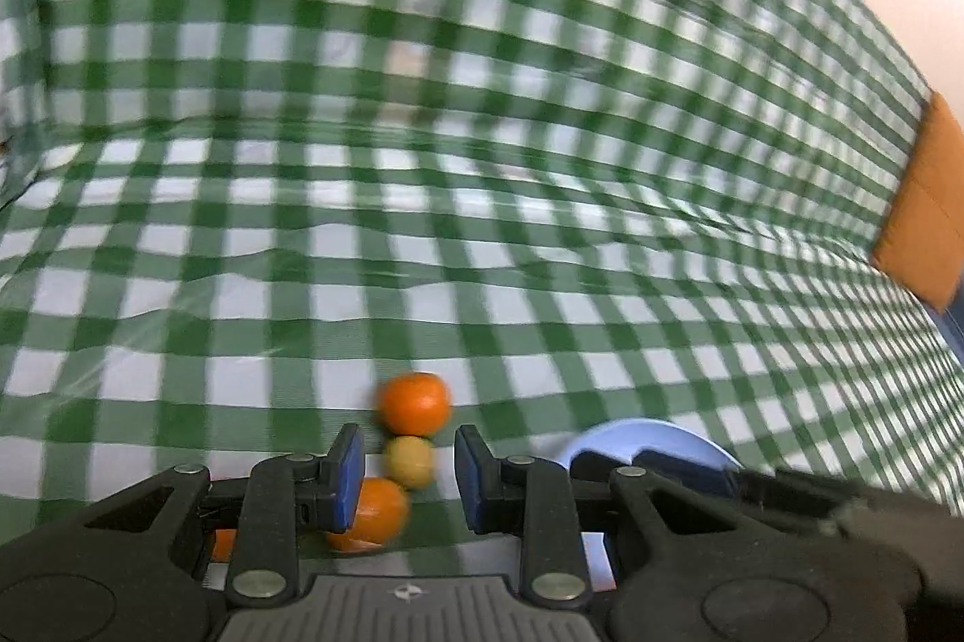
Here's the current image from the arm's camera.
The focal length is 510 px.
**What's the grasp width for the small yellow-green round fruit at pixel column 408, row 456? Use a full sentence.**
For the small yellow-green round fruit at pixel column 408, row 456, the width is 0.024 m.

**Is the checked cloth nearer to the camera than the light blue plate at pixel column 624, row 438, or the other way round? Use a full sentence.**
For the light blue plate at pixel column 624, row 438 versus the checked cloth, closer to the camera is the light blue plate.

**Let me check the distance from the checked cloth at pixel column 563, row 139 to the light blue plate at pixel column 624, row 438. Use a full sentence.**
The segment joining the checked cloth at pixel column 563, row 139 and the light blue plate at pixel column 624, row 438 has a length of 0.344 m.

